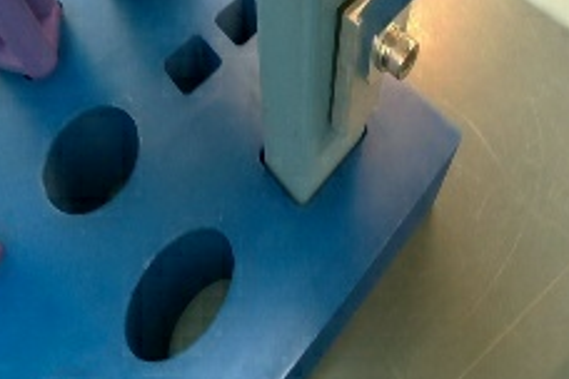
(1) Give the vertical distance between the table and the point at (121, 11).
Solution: Approximately 4.8 centimetres.
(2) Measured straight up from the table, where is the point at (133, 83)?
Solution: Approximately 4.8 centimetres.
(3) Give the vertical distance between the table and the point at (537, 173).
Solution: Approximately 0.0 centimetres.
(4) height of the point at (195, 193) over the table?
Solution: Approximately 4.9 centimetres.
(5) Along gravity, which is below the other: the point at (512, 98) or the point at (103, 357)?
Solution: The point at (512, 98).
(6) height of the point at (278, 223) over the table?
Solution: Approximately 4.9 centimetres.
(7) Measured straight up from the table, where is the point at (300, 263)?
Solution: Approximately 4.9 centimetres.
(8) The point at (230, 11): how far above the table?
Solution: Approximately 4.5 centimetres.
